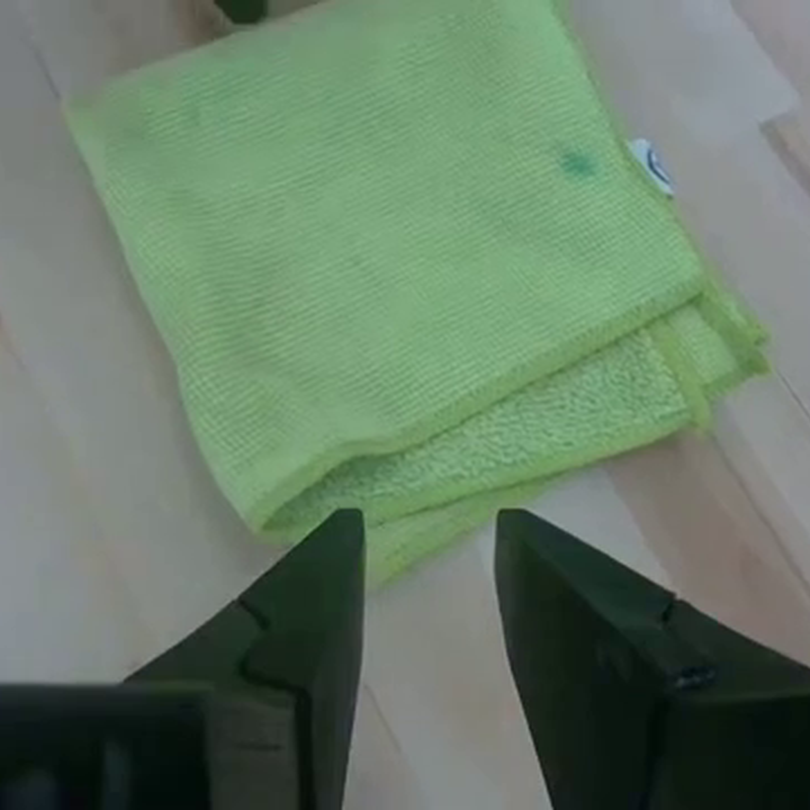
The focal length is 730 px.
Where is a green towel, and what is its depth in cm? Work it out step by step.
Pixel: (451, 322)
Opposite edges: (176, 366), (627, 146)
Size in pixels = sqrt((627 - 176)^2 + (366 - 146)^2) = 502 px
Physical size: about 15.1 cm
Distance from the camera = focal length * physical size / size in pixels = 730 * 15.1 / 502 = 22.0 cm
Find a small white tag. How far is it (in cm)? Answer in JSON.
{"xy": [640, 147], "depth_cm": 23.3}
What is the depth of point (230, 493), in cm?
18.6
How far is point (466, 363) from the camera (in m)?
0.21
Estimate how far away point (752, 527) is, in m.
0.21
